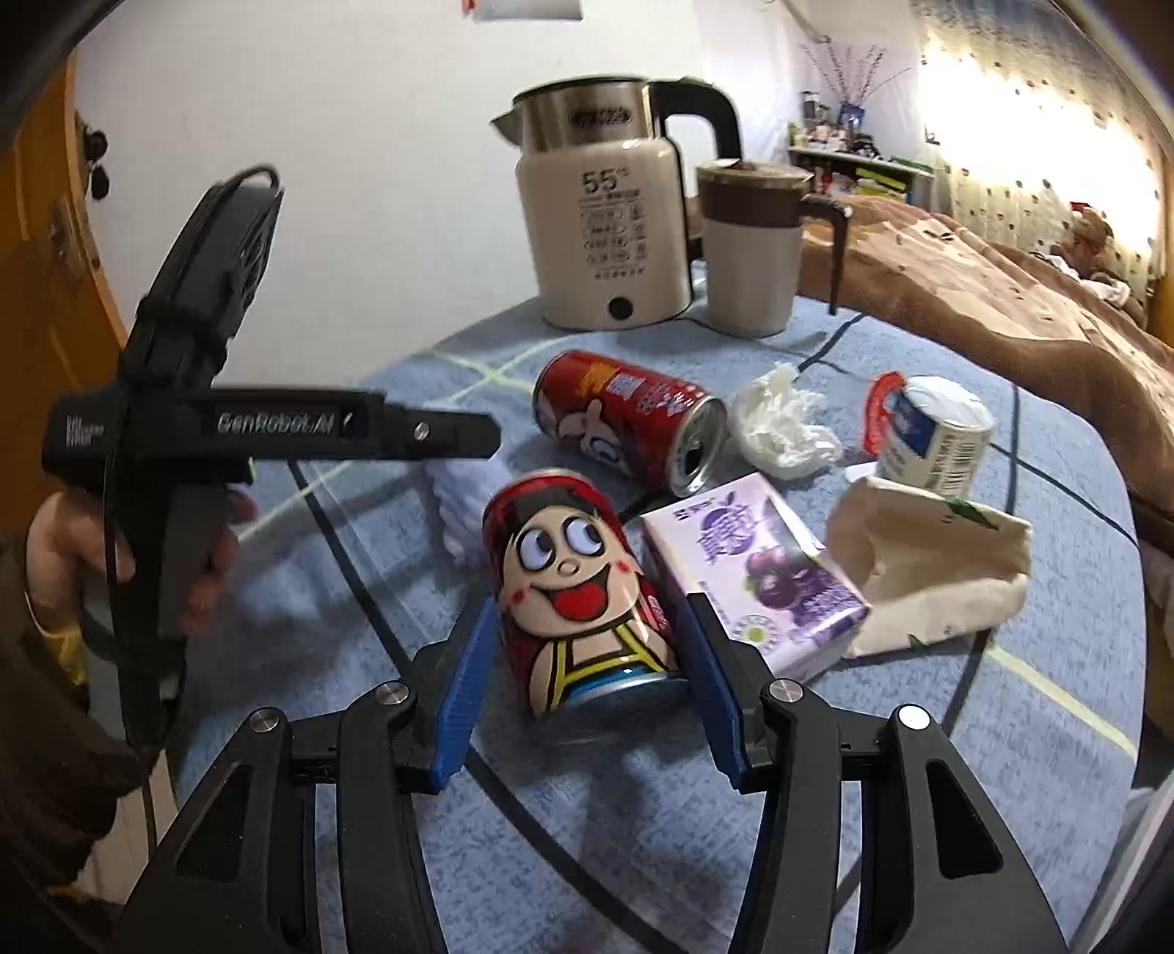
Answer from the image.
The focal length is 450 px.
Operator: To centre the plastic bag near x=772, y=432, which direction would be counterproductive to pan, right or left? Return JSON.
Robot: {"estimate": "left"}
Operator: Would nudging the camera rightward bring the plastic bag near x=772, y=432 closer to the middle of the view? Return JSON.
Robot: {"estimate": "yes"}
